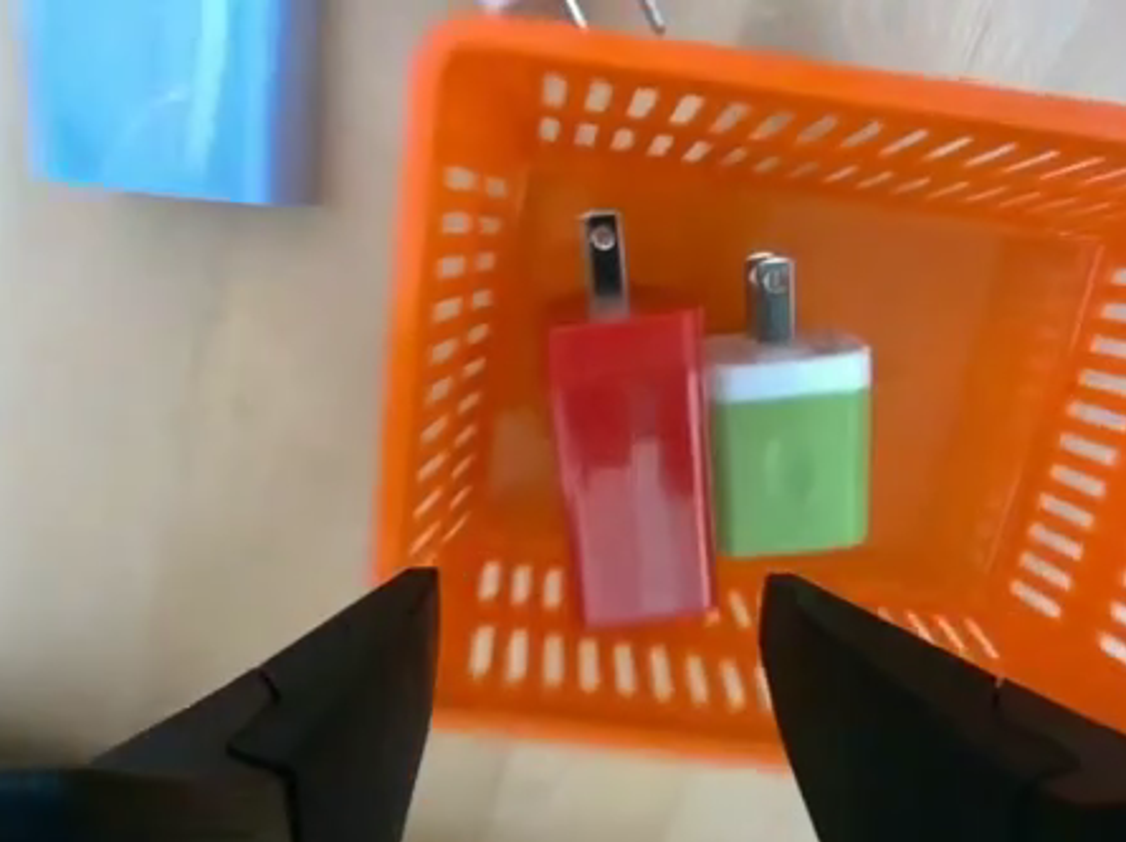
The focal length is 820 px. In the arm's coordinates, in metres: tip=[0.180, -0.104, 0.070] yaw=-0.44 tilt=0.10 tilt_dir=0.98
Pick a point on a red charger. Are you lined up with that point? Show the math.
Red charger: pixel (626, 461)
Spot straight below the gripper: (577, 523)
Offset right in the picture ~ 0.008 m
Offset up in the picture ~ 0.011 m
Picture right, in the arm's axes = (cos(yaw), sin(yaw)) = (cos(-0.44), sin(-0.44)) = (0.905, -0.426)
Picture up, in the arm's axes = (-sin(yaw), cos(yaw)) = (0.426, 0.905)
Move = offset right * picture right + offset up * picture up = 0.008 * (0.905, -0.426) + 0.011 * (0.426, 0.905) = (0.012, 0.007) m
Target = tip + move = (0.180, -0.104) + (0.012, 0.007) = (0.192, -0.097) m
Distance to move = sqrt(0.012**2 + 0.007**2) = 0.014 m
Lined up (within 0.02 m)? 0.014 < 0.02, so yes
